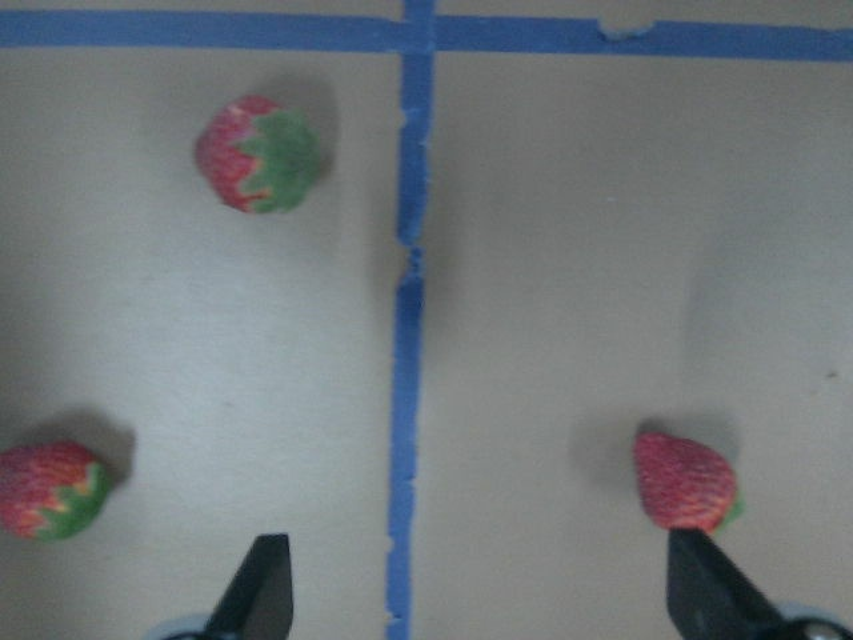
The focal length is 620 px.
Give the horizontal offset in the image from the fingertips to the strawberry @ <256, 152>.
left 6 centimetres
How far away does the strawberry @ <256, 152> sit from the point where this was shot?
16 centimetres
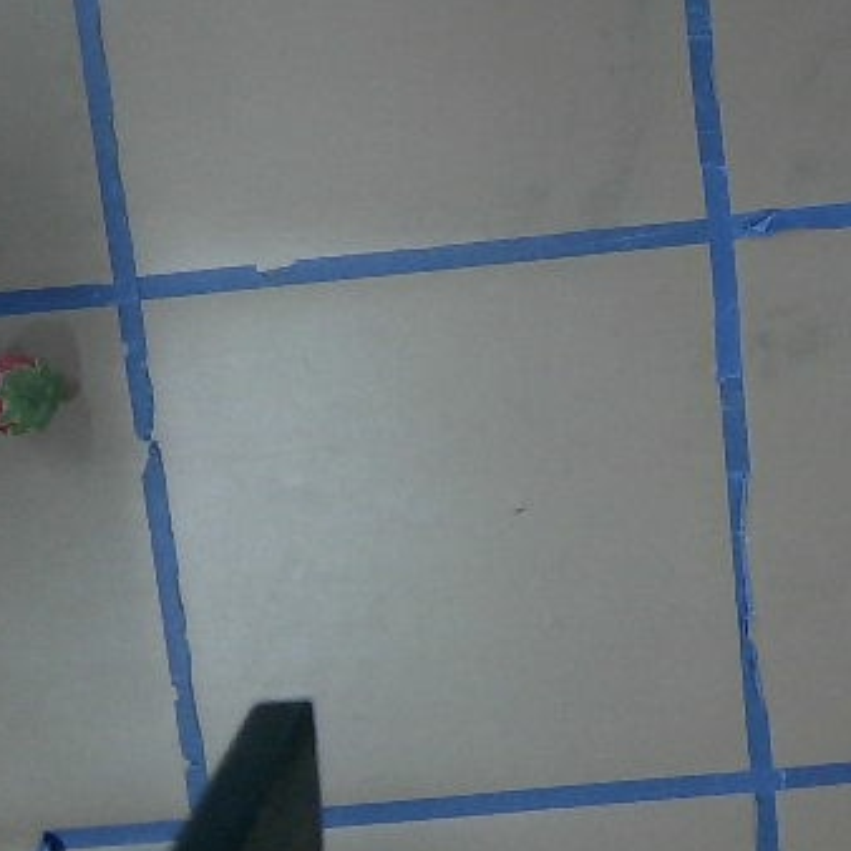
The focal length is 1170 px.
Give the horizontal offset in the image from the fingertips to the strawberry @ <16, 391>.
left 24 centimetres
How far away does the strawberry @ <16, 391> sit from the point where this was shot?
46 centimetres
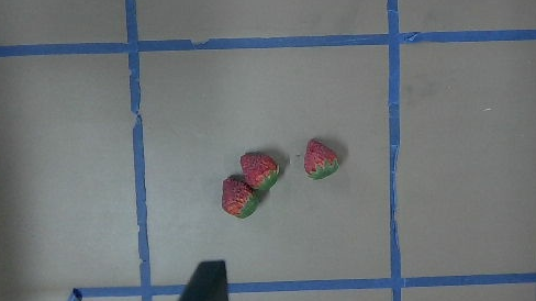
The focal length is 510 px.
Give the horizontal offset in the image from the fingertips to the strawberry @ <321, 158>.
left 3 centimetres
How far away does the strawberry @ <321, 158> sit from the point where this was shot?
46 centimetres
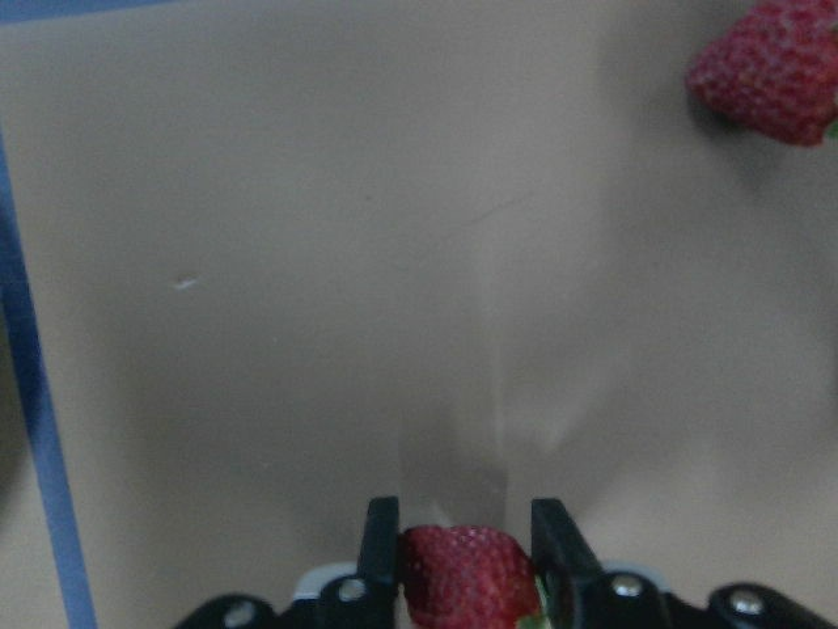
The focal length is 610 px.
Give the horizontal offset in the image from the fingertips to the strawberry @ <769, 75>.
right 5 centimetres
How far away does the strawberry @ <769, 75> sit from the point where this was shot?
11 centimetres
